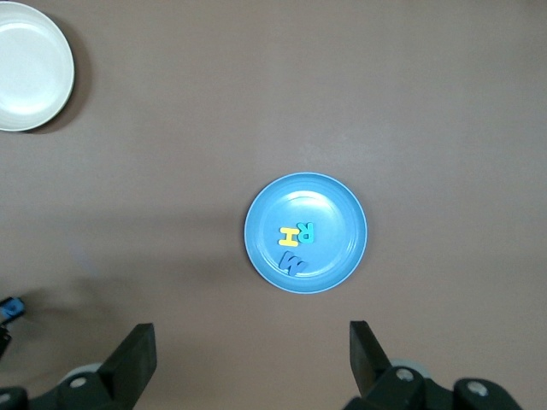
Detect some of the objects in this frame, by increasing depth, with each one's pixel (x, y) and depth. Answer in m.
- white plate: [37, 71]; 0.535 m
- blue plate: [305, 232]; 0.547 m
- yellow letter: [289, 232]; 0.548 m
- teal letter: [306, 235]; 0.550 m
- blue letter: [294, 264]; 0.552 m

